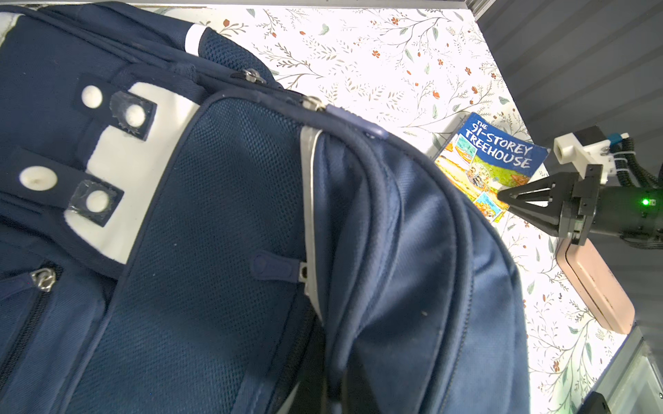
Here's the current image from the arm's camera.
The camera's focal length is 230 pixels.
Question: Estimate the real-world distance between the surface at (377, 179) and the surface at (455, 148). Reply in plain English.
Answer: The surface at (377, 179) and the surface at (455, 148) are 361 millimeters apart.

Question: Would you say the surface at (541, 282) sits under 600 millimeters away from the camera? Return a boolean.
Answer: true

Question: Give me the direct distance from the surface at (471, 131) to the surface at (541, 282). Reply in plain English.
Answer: In the real scene, the surface at (471, 131) and the surface at (541, 282) are separated by 272 millimeters, point to point.

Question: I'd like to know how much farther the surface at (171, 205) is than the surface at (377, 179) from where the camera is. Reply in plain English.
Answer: The depth gap between the surface at (377, 179) and the farther surface at (171, 205) is 58 millimeters.

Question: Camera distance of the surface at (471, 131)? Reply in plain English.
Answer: As far as I can tell, the surface at (471, 131) is 389 millimeters from the camera.

